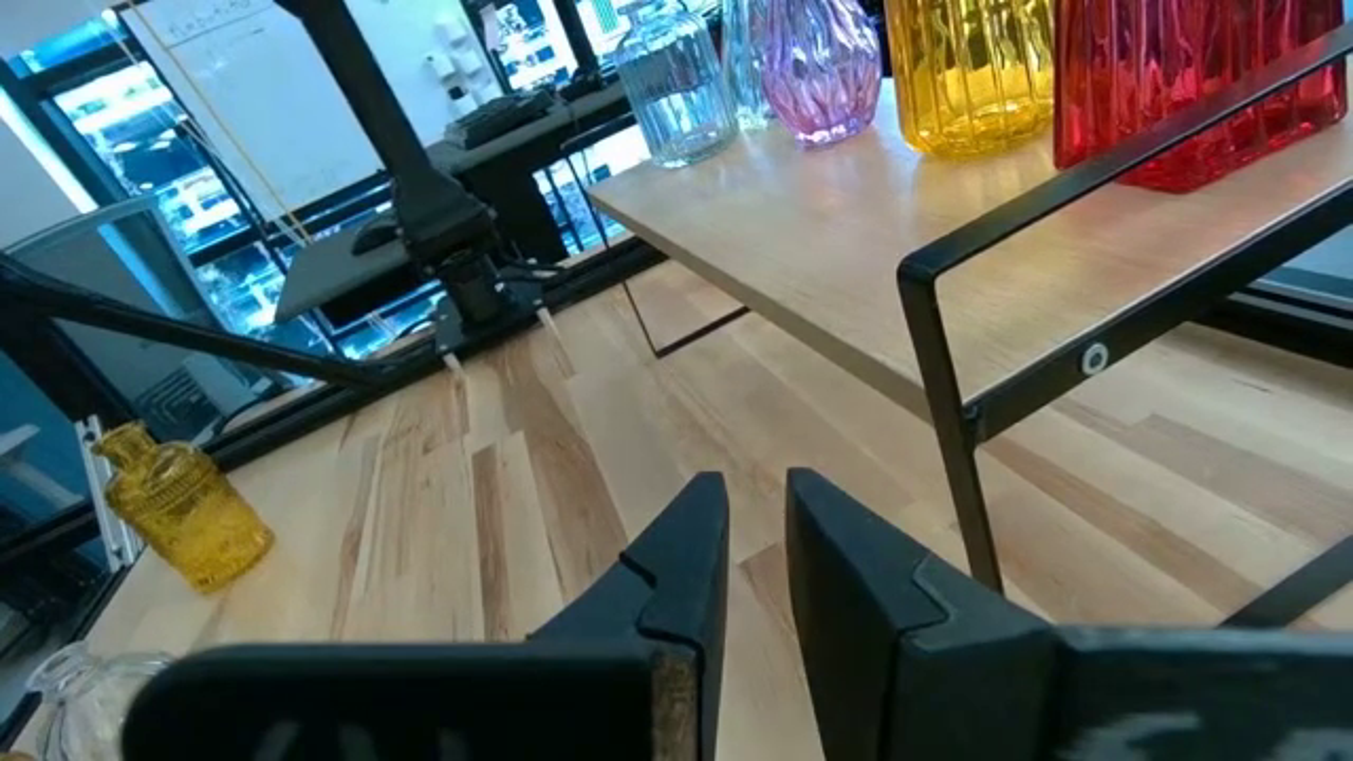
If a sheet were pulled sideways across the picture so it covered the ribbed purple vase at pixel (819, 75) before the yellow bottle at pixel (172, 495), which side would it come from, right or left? right
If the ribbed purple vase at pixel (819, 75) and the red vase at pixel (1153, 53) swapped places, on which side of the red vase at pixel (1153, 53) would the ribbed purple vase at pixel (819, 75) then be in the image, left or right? right
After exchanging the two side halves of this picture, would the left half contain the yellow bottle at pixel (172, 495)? no
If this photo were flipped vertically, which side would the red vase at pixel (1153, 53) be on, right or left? right
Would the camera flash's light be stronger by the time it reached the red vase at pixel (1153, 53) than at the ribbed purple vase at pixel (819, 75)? yes
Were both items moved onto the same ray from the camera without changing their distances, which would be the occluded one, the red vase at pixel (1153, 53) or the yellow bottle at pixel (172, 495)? the yellow bottle
